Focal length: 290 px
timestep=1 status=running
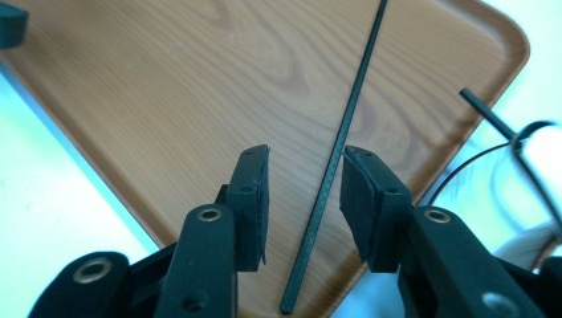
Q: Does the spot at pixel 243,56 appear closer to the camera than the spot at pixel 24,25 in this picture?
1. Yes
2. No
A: 2
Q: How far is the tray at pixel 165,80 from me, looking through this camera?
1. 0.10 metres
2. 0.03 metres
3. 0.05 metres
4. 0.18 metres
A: 4
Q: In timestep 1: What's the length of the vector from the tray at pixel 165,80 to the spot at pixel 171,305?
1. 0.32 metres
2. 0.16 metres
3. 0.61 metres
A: 2
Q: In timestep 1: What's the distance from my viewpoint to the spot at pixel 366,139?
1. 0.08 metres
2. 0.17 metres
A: 2
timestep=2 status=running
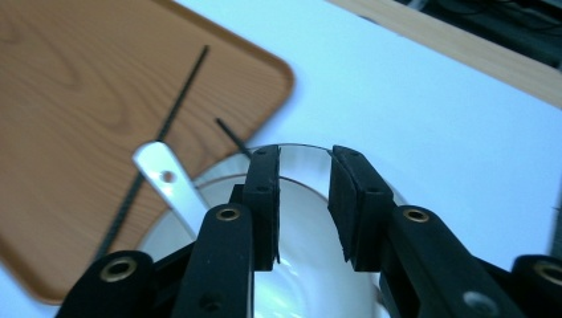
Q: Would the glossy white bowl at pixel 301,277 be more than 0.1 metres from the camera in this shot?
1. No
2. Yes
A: 2
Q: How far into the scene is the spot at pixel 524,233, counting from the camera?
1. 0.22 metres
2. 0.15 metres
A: 1
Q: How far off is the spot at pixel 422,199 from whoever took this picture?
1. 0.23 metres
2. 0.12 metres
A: 1
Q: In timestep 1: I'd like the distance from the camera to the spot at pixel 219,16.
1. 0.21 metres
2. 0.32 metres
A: 1
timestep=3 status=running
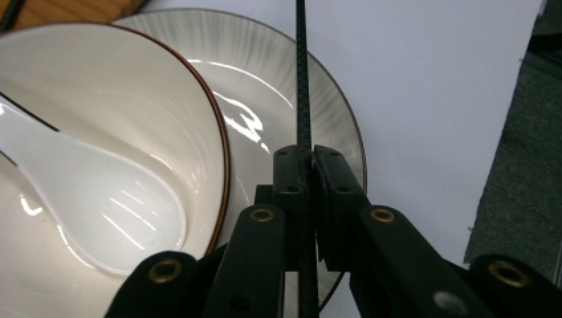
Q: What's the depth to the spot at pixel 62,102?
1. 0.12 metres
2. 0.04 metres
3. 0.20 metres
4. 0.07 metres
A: 1
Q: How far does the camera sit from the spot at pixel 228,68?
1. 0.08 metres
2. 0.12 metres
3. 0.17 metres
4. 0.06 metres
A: 3
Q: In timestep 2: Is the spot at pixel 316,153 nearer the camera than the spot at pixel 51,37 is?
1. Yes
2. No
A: 1
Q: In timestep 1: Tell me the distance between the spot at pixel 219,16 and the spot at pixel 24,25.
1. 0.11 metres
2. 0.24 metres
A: 1
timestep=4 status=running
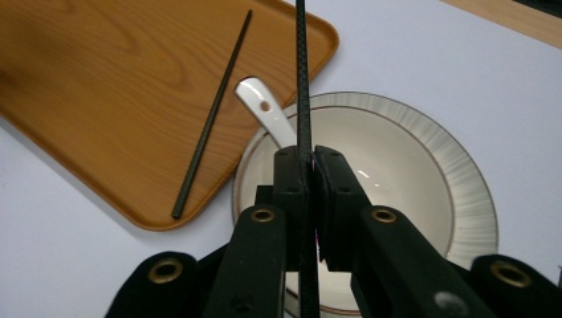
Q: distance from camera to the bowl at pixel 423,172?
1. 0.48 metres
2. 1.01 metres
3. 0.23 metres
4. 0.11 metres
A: 3
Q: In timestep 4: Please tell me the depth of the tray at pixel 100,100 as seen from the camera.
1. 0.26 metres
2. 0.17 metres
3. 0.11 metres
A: 1
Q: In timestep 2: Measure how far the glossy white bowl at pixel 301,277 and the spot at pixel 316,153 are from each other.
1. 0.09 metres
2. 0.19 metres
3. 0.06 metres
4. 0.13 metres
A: 1
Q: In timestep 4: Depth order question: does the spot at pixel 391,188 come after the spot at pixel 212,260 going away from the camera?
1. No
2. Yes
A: 2
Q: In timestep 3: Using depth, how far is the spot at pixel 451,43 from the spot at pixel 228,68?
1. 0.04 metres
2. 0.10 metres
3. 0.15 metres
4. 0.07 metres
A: 3
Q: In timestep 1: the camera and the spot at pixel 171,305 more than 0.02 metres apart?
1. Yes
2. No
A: 1
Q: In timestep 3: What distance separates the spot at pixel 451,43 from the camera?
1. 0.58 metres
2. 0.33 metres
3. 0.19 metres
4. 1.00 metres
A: 3
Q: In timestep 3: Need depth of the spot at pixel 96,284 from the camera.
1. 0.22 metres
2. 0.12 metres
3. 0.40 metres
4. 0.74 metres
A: 2
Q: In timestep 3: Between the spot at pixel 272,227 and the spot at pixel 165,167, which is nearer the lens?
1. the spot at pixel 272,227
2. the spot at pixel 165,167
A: 1
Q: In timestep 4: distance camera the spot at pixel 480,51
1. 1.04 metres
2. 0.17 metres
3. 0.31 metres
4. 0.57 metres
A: 3
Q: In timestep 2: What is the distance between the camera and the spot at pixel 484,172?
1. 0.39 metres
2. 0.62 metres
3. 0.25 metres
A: 3
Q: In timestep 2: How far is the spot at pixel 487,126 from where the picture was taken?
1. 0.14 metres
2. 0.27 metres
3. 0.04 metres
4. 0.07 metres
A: 2
